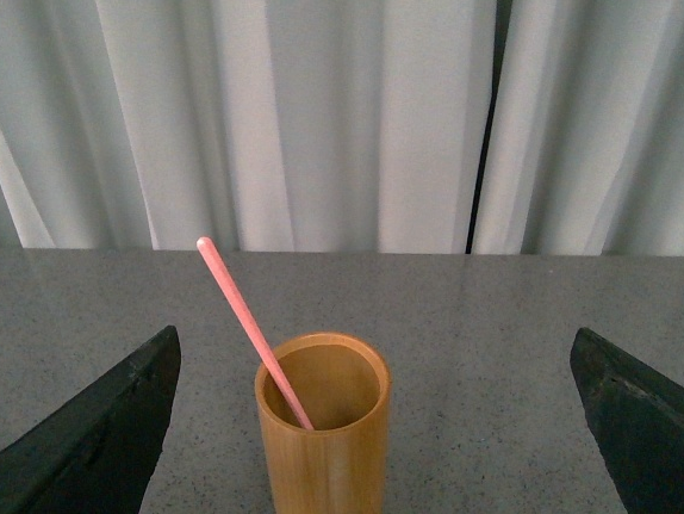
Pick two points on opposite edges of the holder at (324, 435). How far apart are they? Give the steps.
Real size ~ 7.2 cm
Edges: (260, 423), (387, 423)
Size in pixels = 387 - 260 = 127 px
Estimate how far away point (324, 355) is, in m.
0.310
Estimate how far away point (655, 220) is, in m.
0.642
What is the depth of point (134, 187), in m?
0.636
